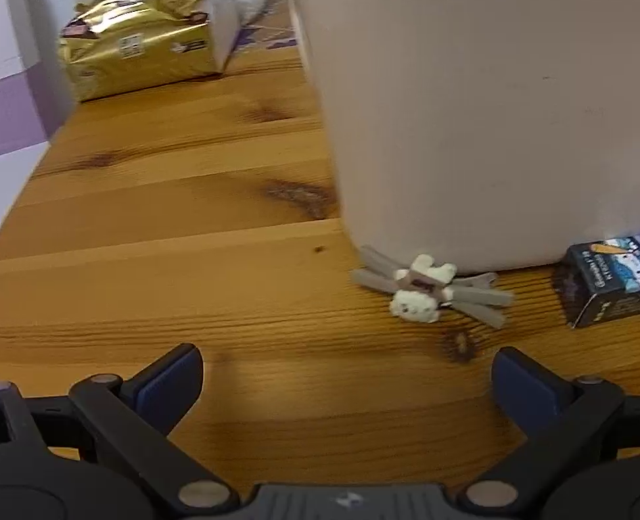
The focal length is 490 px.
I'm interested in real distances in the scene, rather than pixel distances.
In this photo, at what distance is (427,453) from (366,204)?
84 mm

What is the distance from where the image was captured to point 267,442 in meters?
0.156

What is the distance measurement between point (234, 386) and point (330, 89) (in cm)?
10.7

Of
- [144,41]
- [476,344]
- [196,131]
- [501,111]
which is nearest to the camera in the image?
[501,111]

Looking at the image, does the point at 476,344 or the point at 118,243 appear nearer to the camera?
the point at 476,344

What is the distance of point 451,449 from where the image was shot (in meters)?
0.144

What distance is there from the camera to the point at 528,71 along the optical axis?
4.35 inches

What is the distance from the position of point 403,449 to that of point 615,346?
0.289 ft

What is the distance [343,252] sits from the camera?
8.28 inches

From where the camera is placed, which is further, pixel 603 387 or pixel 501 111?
pixel 501 111

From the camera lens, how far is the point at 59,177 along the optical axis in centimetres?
29.2

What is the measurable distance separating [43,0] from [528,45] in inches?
24.75

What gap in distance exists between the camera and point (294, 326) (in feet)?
0.614

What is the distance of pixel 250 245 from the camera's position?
0.221 meters

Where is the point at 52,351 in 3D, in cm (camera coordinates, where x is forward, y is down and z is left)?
(19.3, 4.2, 11.9)

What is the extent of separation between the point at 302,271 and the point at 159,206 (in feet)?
0.318

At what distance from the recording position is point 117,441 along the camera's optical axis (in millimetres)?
75

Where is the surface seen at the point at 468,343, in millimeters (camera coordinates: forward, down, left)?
(171, 31, -53)

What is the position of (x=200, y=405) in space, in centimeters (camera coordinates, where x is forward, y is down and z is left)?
(16.8, 5.2, 4.3)

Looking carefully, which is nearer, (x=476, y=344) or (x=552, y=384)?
(x=552, y=384)

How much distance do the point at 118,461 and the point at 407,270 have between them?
0.122m

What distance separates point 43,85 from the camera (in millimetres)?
506

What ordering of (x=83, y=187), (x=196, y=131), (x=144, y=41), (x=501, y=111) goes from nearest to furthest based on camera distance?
(x=501, y=111)
(x=83, y=187)
(x=196, y=131)
(x=144, y=41)
